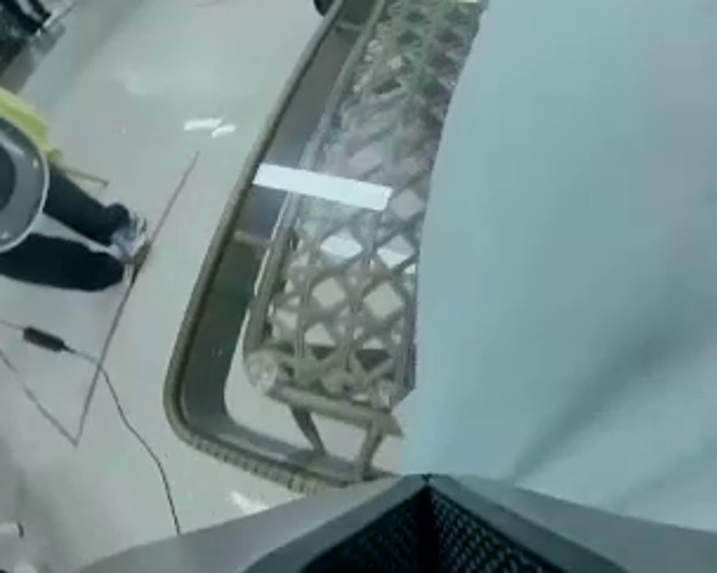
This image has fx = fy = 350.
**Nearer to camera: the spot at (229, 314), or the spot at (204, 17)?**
the spot at (229, 314)

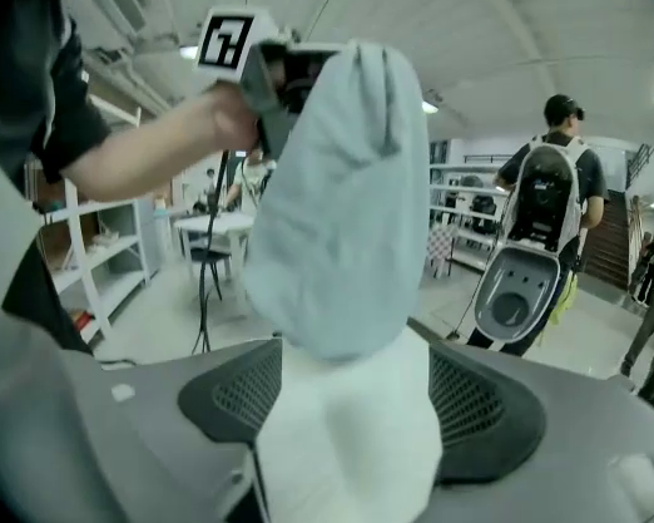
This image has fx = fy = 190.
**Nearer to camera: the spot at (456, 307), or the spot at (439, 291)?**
the spot at (456, 307)

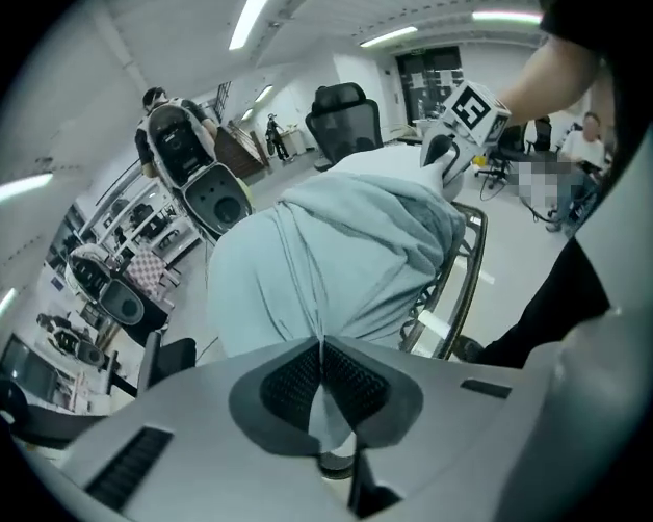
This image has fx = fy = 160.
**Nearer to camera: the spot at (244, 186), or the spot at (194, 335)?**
the spot at (194, 335)

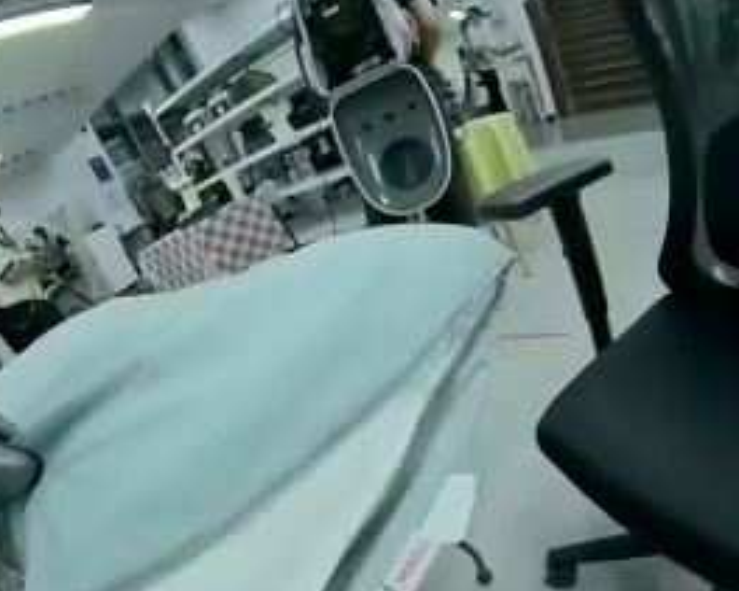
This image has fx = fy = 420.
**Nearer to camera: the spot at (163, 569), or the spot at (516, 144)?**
the spot at (163, 569)

